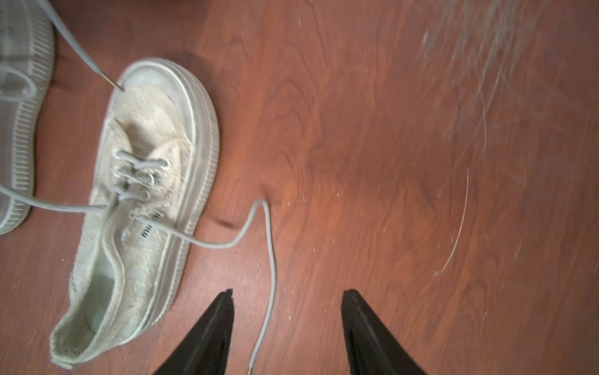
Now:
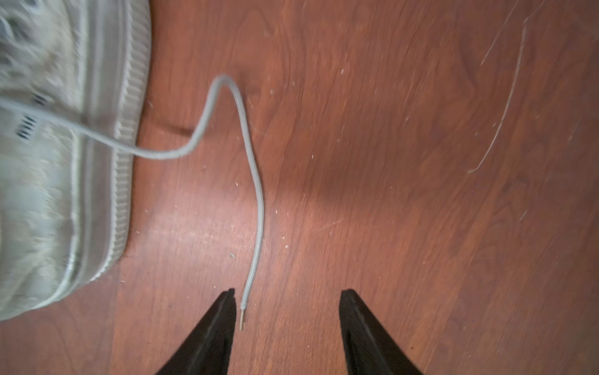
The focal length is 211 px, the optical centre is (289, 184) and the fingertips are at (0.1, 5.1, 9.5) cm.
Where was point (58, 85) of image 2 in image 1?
[167, 206]
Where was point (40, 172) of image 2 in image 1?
[147, 256]
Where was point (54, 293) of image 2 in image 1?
[131, 336]
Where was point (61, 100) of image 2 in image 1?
[167, 215]
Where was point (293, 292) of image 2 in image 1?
[291, 358]
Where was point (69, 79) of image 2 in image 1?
[173, 203]
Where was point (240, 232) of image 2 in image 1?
[256, 302]
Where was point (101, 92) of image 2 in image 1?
[186, 207]
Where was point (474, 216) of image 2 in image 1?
[443, 310]
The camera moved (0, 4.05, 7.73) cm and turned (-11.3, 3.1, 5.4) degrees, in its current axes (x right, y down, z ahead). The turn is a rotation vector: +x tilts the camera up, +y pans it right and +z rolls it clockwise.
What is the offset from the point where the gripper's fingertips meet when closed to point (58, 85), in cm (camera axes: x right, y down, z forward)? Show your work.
Same point in image 1: (167, 206)
Lens distortion: small
Without the rotation = (167, 206) rotated by (11.3, -3.1, -5.4) degrees = (153, 177)
Shift in x = 153 - 58 = 95 px
Pixels from centre = 153 - 289 = -136 px
Depth = (focal length · move right - pixels from centre · move ahead) / shift = (211 · 0 - (-136) · 7.73) / 95 = (0 - (-1051.28)) / 95 = 1051.28 / 95 = 11.1 cm
Right of the camera ≈ -12.2 cm
Down from the camera ≈ -4.9 cm
From the fingertips = (right, down, depth) - fingertips = (-12.2, -4.9, 11.1) - (0.1, 5.1, 9.5) = (-12.3, -10.0, 1.6) cm
If I closed now, would that point be between the fingertips? no
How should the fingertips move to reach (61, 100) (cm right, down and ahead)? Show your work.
Same point in image 1: (167, 215)
Lens distortion: small
Without the rotation = (167, 215) rotated by (11.3, -3.1, -5.4) degrees = (155, 186)
Shift in x = 155 - 61 = 94 px
Pixels from centre = 155 - 289 = -134 px
Depth = (focal length · move right - pixels from centre · move ahead) / shift = (211 · 0 - (-134) · 7.73) / 94 = (0 - (-1035.82)) / 94 = 1035.82 / 94 = 11.0 cm
Right of the camera ≈ -11.9 cm
Down from the camera ≈ -4.1 cm
From the fingertips = (right, down, depth) - fingertips = (-11.9, -4.1, 11.0) - (0.1, 5.1, 9.5) = (-12.0, -9.2, 1.5) cm
If I closed now, would that point be between the fingertips? no
